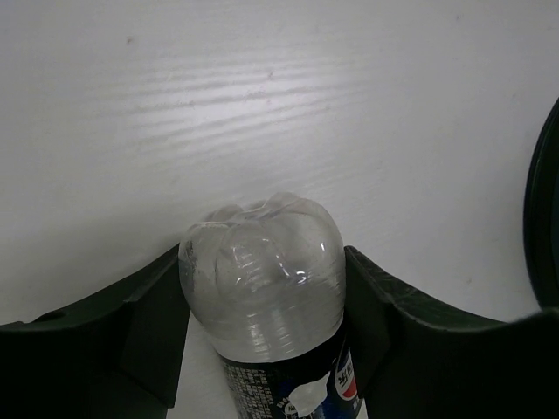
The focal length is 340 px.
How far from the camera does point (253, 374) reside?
0.116 metres

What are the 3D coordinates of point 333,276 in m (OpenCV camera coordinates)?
(0.017, 0.021, 0.116)

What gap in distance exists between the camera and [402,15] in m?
0.176

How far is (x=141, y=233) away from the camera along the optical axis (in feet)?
0.484

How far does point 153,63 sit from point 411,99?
130 millimetres

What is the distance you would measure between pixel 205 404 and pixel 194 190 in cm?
10.3

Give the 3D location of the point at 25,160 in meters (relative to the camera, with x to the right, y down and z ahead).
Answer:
(-0.100, -0.021, 0.132)

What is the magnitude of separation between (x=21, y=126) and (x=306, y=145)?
118mm

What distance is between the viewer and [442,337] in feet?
0.174

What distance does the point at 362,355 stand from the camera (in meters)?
0.109

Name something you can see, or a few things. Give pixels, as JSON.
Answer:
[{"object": "clear plastic bottle", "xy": [262, 297]}]

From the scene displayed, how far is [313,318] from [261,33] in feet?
0.414

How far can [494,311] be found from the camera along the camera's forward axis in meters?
0.216

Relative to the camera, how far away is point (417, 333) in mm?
63

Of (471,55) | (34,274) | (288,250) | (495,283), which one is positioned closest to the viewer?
(288,250)

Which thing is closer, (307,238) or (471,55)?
(307,238)

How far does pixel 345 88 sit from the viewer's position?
0.559 feet

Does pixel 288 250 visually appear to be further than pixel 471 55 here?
No
